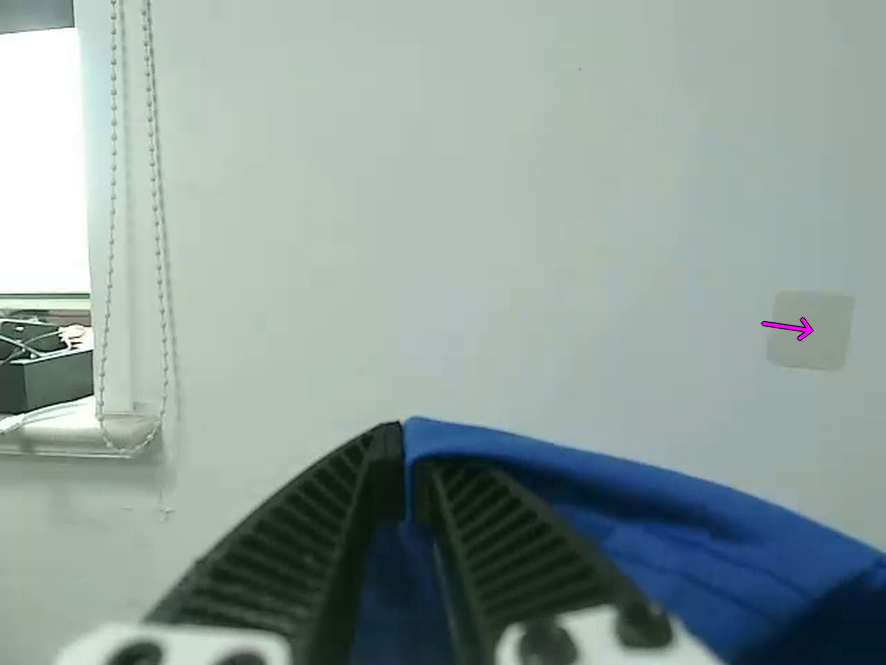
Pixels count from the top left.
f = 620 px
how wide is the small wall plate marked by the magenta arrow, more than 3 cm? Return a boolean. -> True
